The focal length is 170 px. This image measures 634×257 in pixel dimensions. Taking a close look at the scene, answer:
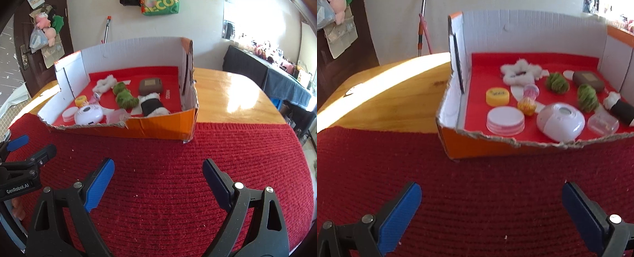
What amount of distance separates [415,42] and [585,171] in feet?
4.619

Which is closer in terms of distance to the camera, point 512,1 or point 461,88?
point 461,88

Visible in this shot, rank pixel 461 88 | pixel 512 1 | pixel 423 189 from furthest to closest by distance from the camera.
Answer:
pixel 512 1 > pixel 461 88 > pixel 423 189

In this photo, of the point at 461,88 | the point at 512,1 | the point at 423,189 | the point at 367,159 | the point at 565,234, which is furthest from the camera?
the point at 512,1

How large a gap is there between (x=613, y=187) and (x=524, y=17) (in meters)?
0.268

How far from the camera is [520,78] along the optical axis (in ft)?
0.776

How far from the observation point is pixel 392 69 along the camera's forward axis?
0.383 metres

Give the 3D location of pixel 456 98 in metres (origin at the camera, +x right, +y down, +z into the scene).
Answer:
(-0.022, -0.035, 0.192)

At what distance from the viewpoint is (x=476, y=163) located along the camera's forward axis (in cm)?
15.4

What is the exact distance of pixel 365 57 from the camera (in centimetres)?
114.0

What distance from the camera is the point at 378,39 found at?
3.796 ft

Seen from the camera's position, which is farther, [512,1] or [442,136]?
[512,1]

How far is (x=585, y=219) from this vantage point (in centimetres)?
6.6

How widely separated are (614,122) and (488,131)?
143mm

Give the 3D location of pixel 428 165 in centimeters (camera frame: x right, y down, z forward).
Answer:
(-4.6, 3.5, 15.9)

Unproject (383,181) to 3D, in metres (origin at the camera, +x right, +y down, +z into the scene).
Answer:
(-0.093, 0.052, 0.148)

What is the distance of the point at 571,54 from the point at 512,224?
0.303m

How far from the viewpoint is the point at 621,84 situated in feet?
0.679

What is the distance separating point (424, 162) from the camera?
0.532 feet

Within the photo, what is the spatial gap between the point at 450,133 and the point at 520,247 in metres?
0.100

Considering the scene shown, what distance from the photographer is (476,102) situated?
0.217 m

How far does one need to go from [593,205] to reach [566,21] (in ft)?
0.949

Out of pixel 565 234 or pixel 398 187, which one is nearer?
pixel 565 234
